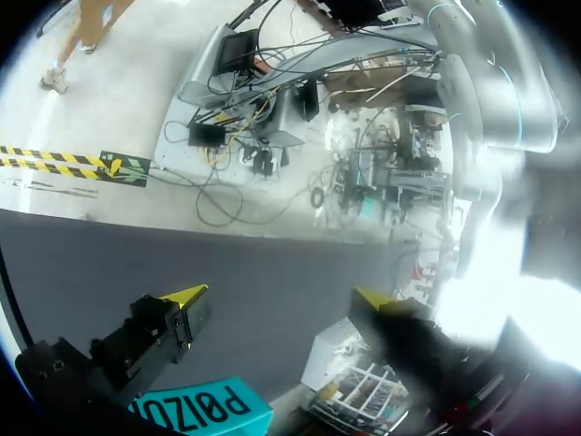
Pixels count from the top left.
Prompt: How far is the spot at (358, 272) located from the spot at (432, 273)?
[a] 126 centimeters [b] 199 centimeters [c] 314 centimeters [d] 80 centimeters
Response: a

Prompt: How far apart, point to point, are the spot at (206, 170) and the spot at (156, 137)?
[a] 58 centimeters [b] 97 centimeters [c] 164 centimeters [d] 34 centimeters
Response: d

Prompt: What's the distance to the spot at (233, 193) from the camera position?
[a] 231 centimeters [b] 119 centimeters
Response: b

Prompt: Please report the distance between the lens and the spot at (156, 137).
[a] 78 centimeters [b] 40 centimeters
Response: a

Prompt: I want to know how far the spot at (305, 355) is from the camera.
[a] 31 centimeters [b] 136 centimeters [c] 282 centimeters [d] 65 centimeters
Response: d

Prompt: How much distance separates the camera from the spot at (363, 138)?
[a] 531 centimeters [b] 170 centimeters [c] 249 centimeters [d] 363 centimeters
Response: c

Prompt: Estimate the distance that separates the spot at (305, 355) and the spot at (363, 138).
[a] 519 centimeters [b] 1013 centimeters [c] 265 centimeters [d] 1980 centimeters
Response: c

